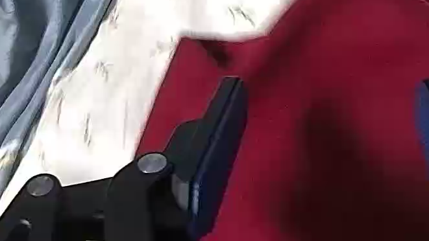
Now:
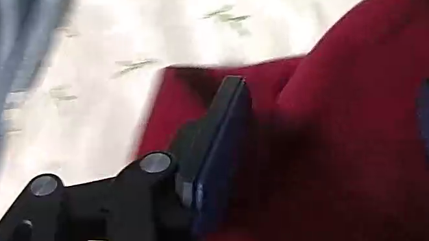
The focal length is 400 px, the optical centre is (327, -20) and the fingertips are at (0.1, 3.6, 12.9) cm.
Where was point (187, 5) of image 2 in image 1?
[208, 3]
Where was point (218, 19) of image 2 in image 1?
[232, 12]
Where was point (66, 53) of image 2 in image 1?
[109, 39]
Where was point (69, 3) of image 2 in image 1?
[112, 3]
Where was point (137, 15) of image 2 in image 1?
[170, 11]
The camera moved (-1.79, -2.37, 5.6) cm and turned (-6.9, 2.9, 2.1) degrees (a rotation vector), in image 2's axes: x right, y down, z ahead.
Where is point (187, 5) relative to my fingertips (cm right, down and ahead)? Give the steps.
Match in image 1: (208, 3)
Lens distortion: small
With the camera's turn undone = (208, 3) rotated by (6.9, -2.9, -2.1) degrees = (186, -40)
Disparity in y = -40 - 5 = -45 px
Pixels from centre = -40 - (-20) = -20 px
Depth = (focal length · move down - pixels from centre · move ahead) / disparity = (400 · (-2.37) - (-20) · 5.6) / (-45) = (-948 - (-112)) / (-45) = -836 / (-45) = 18.6 cm
Right of the camera ≈ -6.8 cm
Down from the camera ≈ 1.2 cm
From the fingertips = (right, down, depth) - fingertips = (-6.8, 1.2, 18.6) - (0.1, 3.6, 12.9) = (-6.9, -2.4, 5.7) cm
Would the fingertips close on that exact spot? no
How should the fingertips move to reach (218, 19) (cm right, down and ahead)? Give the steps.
Match in image 1: (232, 12)
Lens distortion: small
With the camera's turn undone = (232, 12) rotated by (6.9, -2.9, -2.1) degrees = (211, -32)
Disparity in y = -32 - 19 = -51 px
Pixels from centre = -32 - (-20) = -12 px
Depth = (focal length · move down - pixels from centre · move ahead) / disparity = (400 · (-2.37) - (-12) · 5.6) / (-51) = (-948 - (-67.2)) / (-51) = -880.8 / (-51) = 17.3 cm
Right of the camera ≈ -4.9 cm
Down from the camera ≈ 1.8 cm
From the fingertips = (right, down, depth) - fingertips = (-4.9, 1.8, 17.3) - (0.1, 3.6, 12.9) = (-5.0, -1.8, 4.4) cm
Would the fingertips close on that exact spot? no
